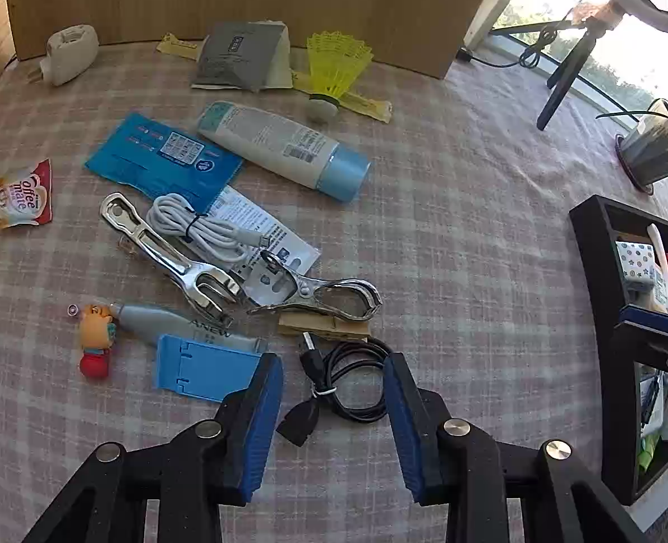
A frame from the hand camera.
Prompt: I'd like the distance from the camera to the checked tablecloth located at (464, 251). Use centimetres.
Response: 28.0 cm

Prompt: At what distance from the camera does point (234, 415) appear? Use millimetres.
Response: 84 mm

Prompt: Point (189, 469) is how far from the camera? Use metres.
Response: 0.061 m

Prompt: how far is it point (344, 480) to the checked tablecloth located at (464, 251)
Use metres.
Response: 0.205 m

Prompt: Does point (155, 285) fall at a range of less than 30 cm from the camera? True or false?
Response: True

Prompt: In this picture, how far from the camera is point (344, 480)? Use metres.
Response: 0.202 m

